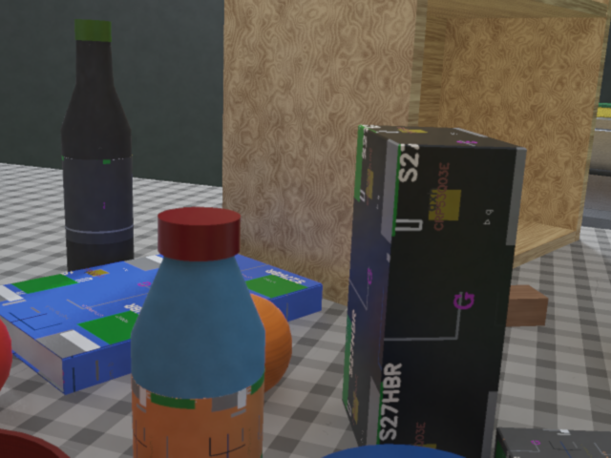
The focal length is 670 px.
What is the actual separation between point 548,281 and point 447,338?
1.321 feet

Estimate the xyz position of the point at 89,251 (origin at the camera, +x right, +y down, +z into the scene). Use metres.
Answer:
(-0.192, 0.020, 0.601)

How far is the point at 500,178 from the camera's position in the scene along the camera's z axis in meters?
0.30

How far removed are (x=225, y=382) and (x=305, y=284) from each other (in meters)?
0.33

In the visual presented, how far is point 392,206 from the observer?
301mm

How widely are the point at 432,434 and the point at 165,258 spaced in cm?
17.0

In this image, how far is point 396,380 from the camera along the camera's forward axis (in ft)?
1.05

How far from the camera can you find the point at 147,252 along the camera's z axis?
28.44 inches

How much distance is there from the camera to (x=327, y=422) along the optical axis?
39.6cm

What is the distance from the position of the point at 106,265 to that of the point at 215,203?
0.39 meters

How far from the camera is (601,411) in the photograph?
1.378 ft

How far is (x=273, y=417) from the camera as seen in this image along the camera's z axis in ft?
1.31

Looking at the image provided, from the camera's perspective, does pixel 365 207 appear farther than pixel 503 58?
No

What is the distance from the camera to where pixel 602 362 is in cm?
49.3

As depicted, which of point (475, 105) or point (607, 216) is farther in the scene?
point (607, 216)

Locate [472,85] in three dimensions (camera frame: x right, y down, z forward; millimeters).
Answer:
(225, -194, 905)

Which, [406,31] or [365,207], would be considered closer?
[365,207]
